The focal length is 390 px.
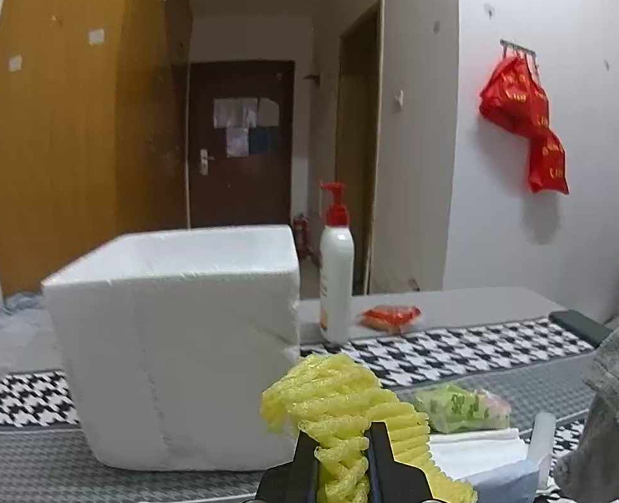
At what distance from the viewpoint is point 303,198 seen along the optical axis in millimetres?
4080

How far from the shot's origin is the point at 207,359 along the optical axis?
243 millimetres

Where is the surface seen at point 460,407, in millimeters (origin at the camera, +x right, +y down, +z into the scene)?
(131, 132, 301)

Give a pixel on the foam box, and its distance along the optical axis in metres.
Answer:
[186, 349], 0.240 metres

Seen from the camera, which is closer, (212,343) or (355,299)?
(212,343)

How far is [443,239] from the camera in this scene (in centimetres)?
156.6

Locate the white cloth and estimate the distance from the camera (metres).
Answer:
(479, 444), 0.281 metres

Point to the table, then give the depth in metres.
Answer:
[40,463], 0.255 metres

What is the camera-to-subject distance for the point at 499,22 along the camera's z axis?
4.419 ft

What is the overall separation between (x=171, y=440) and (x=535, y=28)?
199.4cm

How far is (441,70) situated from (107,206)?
1.438 meters

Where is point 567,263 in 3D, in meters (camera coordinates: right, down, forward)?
(1.305, 0.002, 1.692)

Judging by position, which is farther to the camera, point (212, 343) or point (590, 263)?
point (590, 263)

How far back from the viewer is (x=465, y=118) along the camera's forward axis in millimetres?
1423

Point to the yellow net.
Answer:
[345,451]

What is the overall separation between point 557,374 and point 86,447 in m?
0.537

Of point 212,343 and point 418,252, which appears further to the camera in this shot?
point 418,252

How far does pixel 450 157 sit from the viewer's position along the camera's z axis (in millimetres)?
1485

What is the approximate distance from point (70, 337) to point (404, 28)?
2111 millimetres

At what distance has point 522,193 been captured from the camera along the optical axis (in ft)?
5.067

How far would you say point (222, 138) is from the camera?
3783mm
